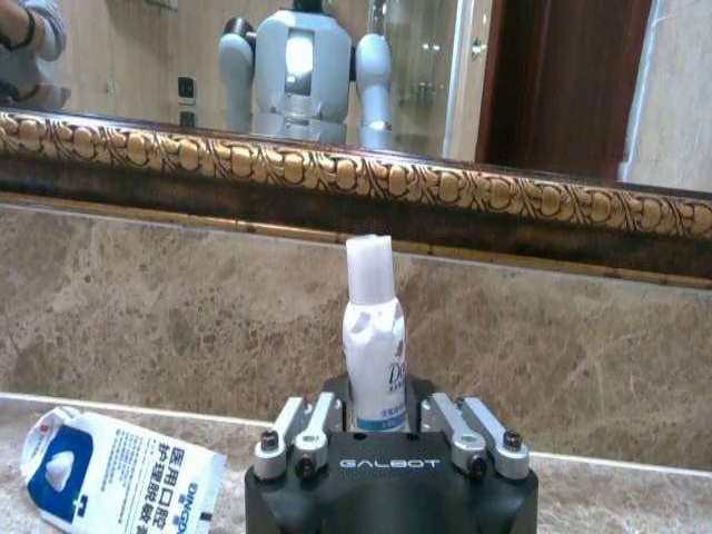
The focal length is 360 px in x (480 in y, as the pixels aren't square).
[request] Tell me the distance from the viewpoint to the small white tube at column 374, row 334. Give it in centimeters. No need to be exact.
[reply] Approximately 18 centimeters.
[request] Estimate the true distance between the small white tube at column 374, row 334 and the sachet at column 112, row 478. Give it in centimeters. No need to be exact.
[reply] Approximately 17 centimeters.
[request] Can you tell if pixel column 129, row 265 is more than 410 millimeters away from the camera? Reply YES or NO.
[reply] NO.
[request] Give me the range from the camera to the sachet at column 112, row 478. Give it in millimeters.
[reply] Approximately 207 millimeters.
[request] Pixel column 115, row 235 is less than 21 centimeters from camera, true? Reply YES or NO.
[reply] NO.
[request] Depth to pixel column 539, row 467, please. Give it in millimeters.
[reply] Approximately 302 millimeters.
